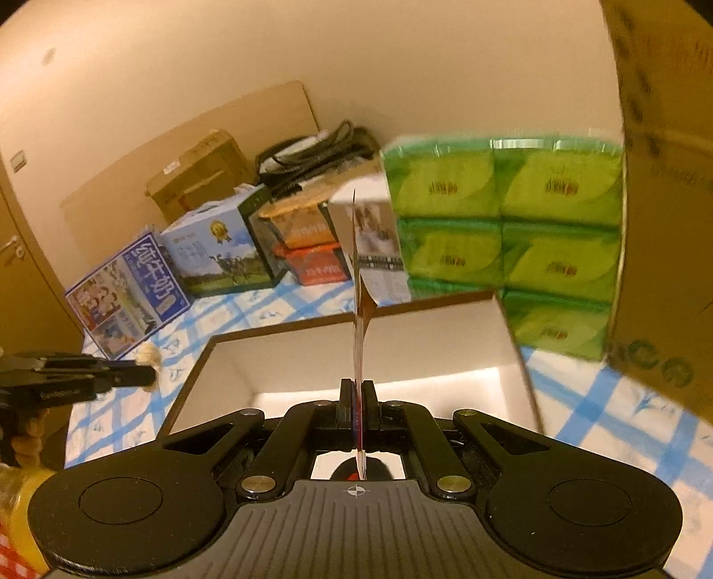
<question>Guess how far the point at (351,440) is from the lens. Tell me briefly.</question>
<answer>Its depth is about 9 cm.</answer>
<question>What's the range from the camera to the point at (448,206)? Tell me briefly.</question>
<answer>The point at (448,206) sits about 35 cm away.</answer>
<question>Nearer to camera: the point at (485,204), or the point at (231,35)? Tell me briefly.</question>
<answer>The point at (485,204) is nearer the lens.</answer>
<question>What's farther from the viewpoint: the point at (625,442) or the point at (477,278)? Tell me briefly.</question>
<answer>It would be the point at (477,278).</answer>
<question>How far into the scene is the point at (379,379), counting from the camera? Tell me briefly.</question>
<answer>The camera is 41 cm from the point at (379,379).</answer>
